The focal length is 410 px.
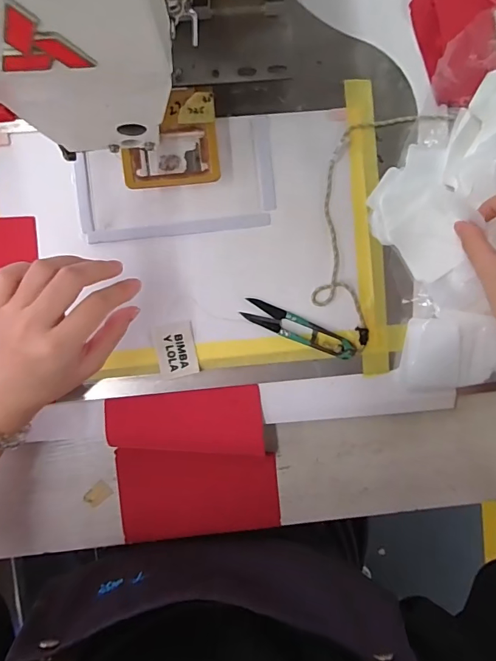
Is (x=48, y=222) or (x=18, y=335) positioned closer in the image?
(x=18, y=335)

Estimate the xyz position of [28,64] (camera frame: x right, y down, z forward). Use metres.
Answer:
(-0.093, -0.113, 0.176)

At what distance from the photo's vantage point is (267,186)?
14.64 inches

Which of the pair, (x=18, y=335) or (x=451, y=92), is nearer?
(x=18, y=335)

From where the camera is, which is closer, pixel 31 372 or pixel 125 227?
pixel 31 372

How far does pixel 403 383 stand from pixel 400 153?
0.677 ft

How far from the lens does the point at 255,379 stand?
0.38 meters

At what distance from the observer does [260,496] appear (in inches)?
16.09

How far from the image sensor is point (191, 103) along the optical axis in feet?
1.12

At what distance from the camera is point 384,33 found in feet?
1.21

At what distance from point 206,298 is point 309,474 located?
7.86 inches

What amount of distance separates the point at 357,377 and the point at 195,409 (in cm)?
15.3

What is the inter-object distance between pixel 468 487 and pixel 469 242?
9.52 inches

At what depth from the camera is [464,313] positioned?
0.37m

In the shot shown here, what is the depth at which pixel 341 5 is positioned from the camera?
14.47 inches

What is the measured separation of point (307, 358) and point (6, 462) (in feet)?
0.97

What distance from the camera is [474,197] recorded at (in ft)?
1.15

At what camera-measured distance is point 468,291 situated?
14.34 inches

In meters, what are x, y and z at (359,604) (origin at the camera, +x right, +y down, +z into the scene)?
(0.078, 0.192, 0.291)

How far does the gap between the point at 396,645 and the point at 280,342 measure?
0.23m

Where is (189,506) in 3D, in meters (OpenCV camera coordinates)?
(-0.058, 0.176, 0.414)
